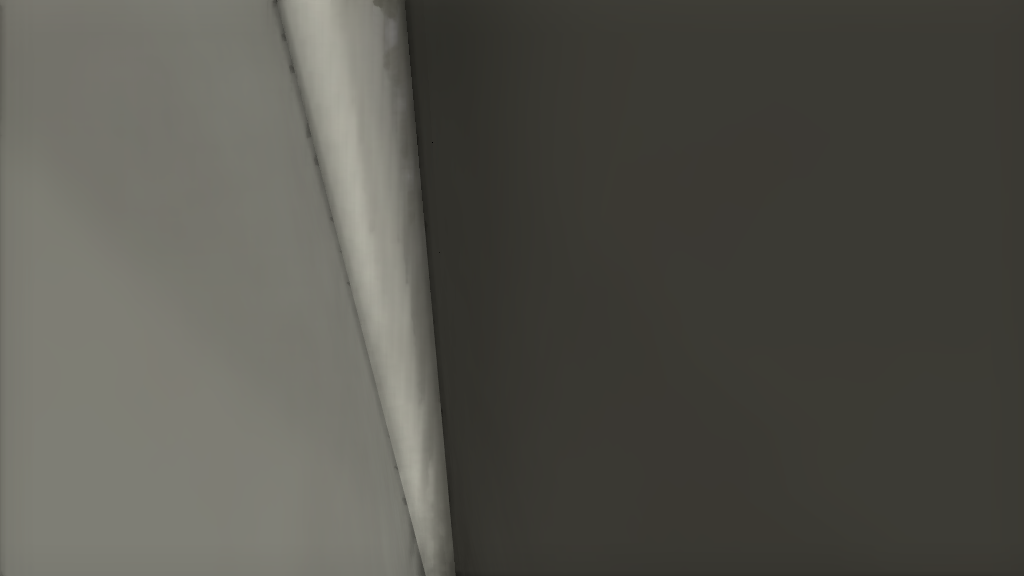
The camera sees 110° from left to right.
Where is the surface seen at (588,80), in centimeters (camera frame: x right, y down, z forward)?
(1.8, -4.8, 8.4)

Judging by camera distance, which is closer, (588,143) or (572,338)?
(588,143)

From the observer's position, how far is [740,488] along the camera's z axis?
6.2cm

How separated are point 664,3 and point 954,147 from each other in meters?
0.047

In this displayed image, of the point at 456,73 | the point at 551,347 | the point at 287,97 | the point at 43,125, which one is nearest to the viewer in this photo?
the point at 43,125

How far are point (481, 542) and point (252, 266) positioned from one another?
0.423 m

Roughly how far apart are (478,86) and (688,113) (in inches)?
4.98

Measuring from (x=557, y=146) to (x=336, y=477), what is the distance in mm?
226

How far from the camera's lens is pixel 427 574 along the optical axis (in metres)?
1.242

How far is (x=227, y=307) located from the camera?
0.377 feet

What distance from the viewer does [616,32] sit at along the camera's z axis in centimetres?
7.3

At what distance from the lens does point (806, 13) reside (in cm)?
4.2

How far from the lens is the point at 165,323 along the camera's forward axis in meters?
0.083

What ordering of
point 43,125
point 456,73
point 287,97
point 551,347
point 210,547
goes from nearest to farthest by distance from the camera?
point 43,125 < point 210,547 < point 551,347 < point 456,73 < point 287,97

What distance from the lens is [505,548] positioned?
0.284m

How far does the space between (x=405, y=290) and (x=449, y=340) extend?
0.446 feet

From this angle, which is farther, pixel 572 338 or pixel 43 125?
pixel 572 338

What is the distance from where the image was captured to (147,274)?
80 millimetres

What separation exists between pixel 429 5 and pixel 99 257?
0.236 m

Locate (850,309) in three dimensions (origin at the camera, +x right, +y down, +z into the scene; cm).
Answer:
(4.0, 0.3, 4.3)

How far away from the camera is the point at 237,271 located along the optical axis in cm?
12.7

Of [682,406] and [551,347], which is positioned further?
[551,347]

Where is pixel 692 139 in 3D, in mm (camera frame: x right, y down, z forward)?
(30, -24, 60)
